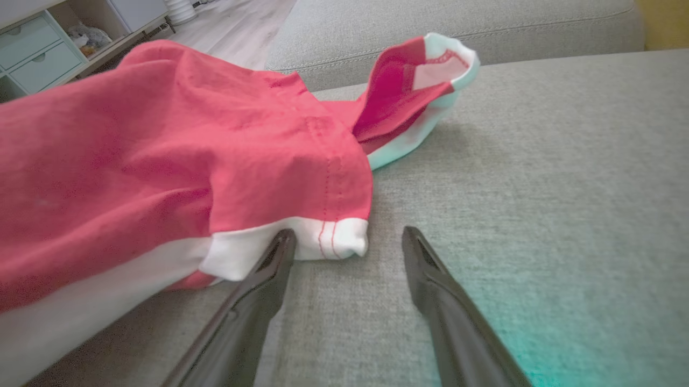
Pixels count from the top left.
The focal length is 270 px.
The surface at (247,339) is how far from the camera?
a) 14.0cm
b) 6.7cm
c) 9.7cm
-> b
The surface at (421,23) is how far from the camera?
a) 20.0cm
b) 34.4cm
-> b
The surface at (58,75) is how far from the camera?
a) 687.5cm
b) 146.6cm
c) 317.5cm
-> b
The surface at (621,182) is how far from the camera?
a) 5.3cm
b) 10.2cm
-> b
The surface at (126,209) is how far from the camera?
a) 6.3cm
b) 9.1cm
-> b
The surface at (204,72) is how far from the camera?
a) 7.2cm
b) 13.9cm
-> b
